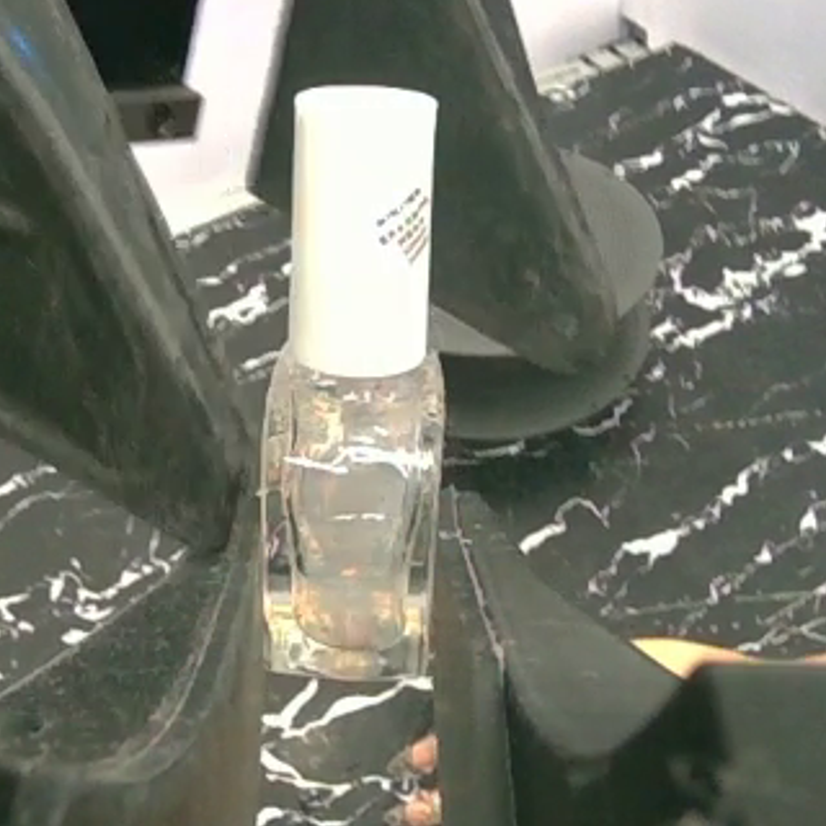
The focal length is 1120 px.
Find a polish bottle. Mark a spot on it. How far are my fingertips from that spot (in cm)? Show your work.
Where the fingertips would meet: pixel (314, 500), depth: about 14.9 cm
Polish bottle: pixel (360, 396), depth: about 12.4 cm
Ahead = object depth - fingertip depth = 12.4 - 14.9 = -2.5 cm
Right of the fingertips: about 0.6 cm
Down from the fingertips: about -1.4 cm
Total distance = sqrt(ahead^2 + right^2 + down^2) = sqrt((-2.5)^2 + 0.6^2 + (-1.4)^2) = 2.9 cm
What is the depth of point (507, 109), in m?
0.167
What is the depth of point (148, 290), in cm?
10.8
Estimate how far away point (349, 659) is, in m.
0.133
